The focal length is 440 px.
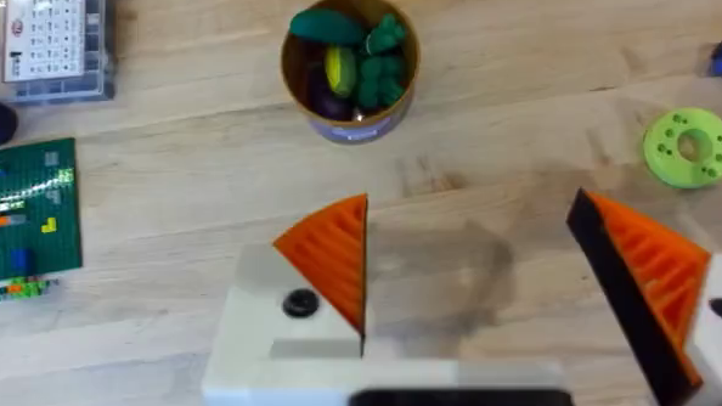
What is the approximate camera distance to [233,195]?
0.441 metres

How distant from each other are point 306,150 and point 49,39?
0.983 feet

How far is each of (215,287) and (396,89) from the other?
25.9cm

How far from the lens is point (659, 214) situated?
0.410 m

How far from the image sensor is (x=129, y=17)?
0.495 meters

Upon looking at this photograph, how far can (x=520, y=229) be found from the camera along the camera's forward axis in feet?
1.359

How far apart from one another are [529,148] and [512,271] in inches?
4.72

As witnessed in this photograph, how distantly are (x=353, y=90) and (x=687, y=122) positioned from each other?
317mm

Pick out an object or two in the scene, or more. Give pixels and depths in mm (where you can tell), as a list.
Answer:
- dark teal vegetable [326, 26]: 403 mm
- clear parts box [56, 39]

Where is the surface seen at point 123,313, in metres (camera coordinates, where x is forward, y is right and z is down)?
(0.420, -0.227, 0.105)

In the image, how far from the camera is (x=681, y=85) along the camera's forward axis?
0.433 m

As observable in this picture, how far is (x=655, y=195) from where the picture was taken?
413 mm

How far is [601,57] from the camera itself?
0.444 metres

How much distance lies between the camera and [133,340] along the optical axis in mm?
414

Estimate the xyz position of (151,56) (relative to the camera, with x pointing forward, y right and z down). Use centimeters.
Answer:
(48.4, -22.9, -16.0)
